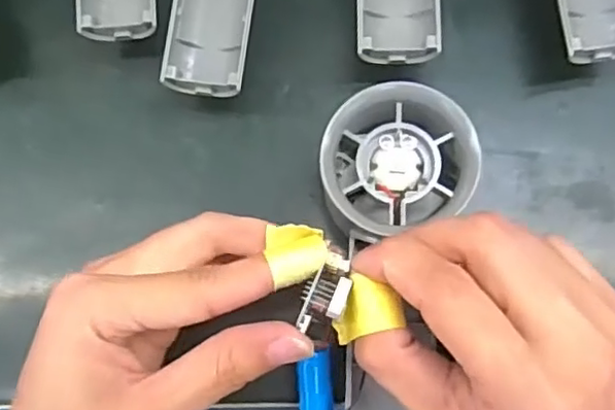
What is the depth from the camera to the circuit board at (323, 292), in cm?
21.9
